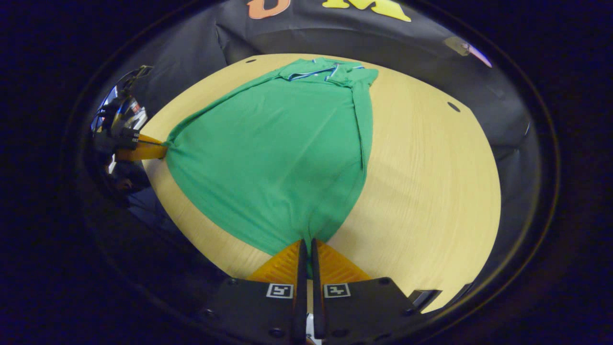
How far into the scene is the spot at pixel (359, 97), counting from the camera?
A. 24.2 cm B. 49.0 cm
A.
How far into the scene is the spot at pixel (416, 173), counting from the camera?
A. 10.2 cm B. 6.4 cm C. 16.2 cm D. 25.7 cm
C.
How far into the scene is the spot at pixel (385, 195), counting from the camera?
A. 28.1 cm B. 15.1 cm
B.
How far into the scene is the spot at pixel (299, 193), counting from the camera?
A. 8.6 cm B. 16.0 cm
B.
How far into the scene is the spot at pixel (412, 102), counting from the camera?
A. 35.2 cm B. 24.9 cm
B.
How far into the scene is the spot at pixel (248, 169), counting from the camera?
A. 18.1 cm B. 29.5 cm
A.
